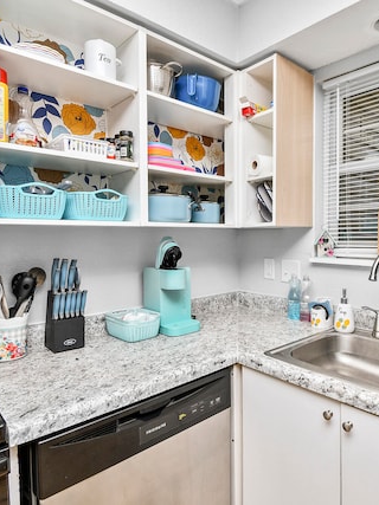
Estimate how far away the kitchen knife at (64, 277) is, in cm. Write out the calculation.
Opposite edges: (65, 258), (62, 292)
True span parallel to the image plane ≈ 13.1 cm
Span in the image = √((65 − 62)² + (292 − 258)²) = 34 px
Focal length ≈ 360 px
Distance from the camera = focal length × true span / span in the image = 360 × 13.1 / 34 = 138.7 cm
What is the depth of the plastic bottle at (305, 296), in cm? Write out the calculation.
Opposite edges: (306, 275), (305, 321)
True span parallel to the image plane ≈ 23.6 cm
Span in the image = √((306 − 305)² + (321 − 275)²) = 46 px
Distance from the camera = focal length × true span / span in the image = 360 × 23.6 / 46 = 184.7 cm
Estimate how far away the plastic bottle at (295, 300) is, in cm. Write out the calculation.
Opposite edges: (295, 275), (292, 320)
True span parallel to the image plane ≈ 23.6 cm
Span in the image = √((295 − 292)² + (320 − 275)²) = 45 px
Distance from the camera = focal length × true span / span in the image = 360 × 23.6 / 45 = 188.8 cm
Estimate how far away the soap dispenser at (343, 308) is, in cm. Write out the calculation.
Opposite edges: (344, 288), (343, 333)
True span parallel to the image plane ≈ 20.2 cm
Span in the image = √((344 − 343)² + (333 − 288)²) = 45 px
Distance from the camera = focal length × true span / span in the image = 360 × 20.2 / 45 = 161.6 cm
